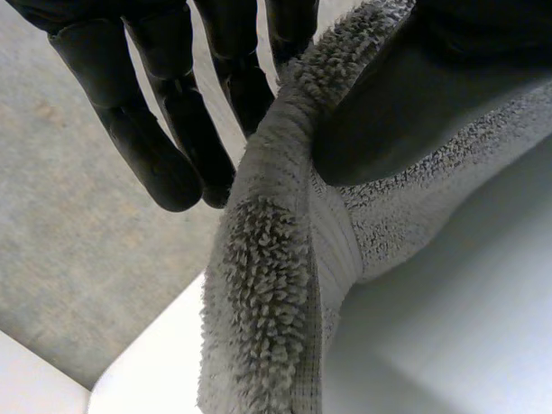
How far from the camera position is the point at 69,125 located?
0.625 meters

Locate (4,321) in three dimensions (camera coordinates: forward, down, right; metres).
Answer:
(0.611, 0.200, -0.475)

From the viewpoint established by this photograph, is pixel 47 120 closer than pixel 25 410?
No

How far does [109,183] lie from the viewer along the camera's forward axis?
658 millimetres

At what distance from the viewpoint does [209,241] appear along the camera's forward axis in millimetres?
739

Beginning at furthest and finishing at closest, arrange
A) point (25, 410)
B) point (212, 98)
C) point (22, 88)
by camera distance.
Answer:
point (212, 98) > point (22, 88) > point (25, 410)

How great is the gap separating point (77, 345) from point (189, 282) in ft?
0.768

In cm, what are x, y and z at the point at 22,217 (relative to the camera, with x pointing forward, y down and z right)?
(61.1, 1.9, -44.2)

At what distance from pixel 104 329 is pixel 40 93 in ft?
1.456

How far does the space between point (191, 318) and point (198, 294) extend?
6.6cm

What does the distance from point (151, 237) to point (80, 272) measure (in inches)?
5.47

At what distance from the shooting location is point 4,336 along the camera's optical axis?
1.963ft

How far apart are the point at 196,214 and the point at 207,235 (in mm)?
51

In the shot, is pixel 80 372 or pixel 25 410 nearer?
pixel 25 410

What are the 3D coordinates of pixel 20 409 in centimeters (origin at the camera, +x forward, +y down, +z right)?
(49.7, 28.8, -36.3)

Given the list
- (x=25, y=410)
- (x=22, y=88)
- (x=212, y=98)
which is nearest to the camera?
(x=25, y=410)

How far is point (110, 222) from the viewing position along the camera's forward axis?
0.664m

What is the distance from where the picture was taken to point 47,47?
1.976 feet

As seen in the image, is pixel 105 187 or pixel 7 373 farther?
pixel 105 187

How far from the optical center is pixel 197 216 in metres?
0.725

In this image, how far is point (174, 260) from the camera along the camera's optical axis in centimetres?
71.5

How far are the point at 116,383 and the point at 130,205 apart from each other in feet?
1.041

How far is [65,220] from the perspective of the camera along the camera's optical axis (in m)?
0.636
